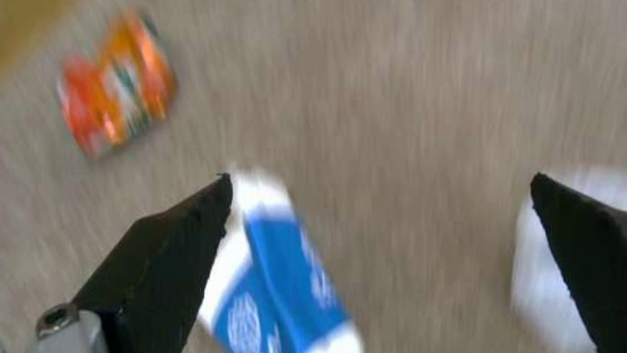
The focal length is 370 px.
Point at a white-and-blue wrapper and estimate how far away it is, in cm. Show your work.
Location: (274, 310)
Endpoints: (212, 333), (327, 274)
Apparent size = √((327 − 212)² + (333 − 274)²) = 129 px
Real size ≈ 7.7 cm
Distance = focal length × real size ÷ apparent size = 370 × 7.7 ÷ 129 = 22.1 cm
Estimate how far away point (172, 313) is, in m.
0.085
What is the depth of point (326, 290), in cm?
22.3
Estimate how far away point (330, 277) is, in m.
0.225
